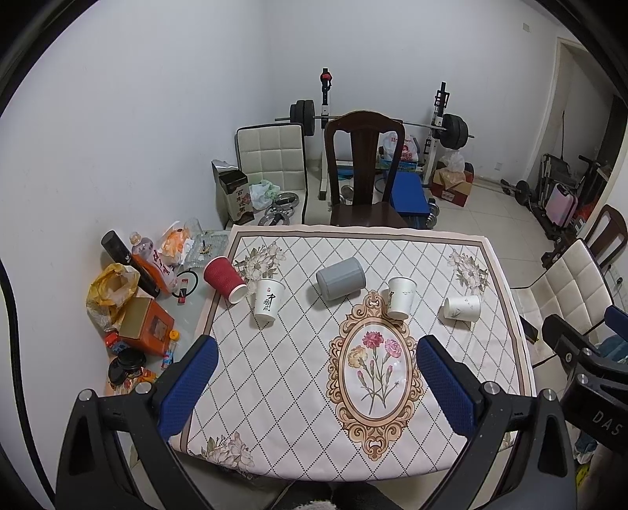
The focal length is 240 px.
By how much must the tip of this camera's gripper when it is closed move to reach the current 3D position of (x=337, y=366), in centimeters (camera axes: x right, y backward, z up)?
(4.8, -36.5, -18.4)

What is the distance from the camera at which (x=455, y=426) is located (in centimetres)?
6.9

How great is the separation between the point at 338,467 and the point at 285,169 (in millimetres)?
1399

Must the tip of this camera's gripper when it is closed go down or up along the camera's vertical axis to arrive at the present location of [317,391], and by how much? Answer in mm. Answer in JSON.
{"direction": "down", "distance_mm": 230}

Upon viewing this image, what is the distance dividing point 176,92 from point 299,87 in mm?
1417

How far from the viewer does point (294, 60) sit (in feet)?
4.700

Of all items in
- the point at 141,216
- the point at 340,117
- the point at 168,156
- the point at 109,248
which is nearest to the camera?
the point at 109,248

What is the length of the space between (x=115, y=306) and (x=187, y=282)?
0.248 metres

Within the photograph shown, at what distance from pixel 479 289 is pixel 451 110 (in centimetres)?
204.8

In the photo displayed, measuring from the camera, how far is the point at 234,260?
2.281ft

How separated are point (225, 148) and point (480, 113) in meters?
2.348

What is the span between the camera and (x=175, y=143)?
70.2 cm

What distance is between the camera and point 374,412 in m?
0.424

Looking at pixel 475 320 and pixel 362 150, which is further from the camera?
pixel 362 150

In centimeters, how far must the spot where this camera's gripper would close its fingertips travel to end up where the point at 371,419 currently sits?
41.5

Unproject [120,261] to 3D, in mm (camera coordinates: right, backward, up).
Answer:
(-505, -473, 12)

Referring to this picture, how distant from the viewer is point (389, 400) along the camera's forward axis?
43.7 centimetres

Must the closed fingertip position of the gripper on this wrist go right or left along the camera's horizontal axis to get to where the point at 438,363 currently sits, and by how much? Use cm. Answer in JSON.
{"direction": "right", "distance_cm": 5.5}

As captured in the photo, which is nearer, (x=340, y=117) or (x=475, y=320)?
(x=475, y=320)

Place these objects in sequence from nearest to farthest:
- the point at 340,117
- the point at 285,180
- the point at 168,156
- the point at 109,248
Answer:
the point at 109,248 < the point at 168,156 < the point at 340,117 < the point at 285,180

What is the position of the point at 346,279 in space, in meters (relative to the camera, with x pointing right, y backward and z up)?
(0.071, -0.552, -0.031)

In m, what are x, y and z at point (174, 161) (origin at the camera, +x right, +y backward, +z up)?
(-0.525, -0.724, 0.389)

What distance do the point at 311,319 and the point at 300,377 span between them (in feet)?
0.474

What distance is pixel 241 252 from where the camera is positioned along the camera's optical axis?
0.711 metres

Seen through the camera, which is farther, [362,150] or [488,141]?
[488,141]

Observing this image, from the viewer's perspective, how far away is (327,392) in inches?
18.06

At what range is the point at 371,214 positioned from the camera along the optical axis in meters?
1.320
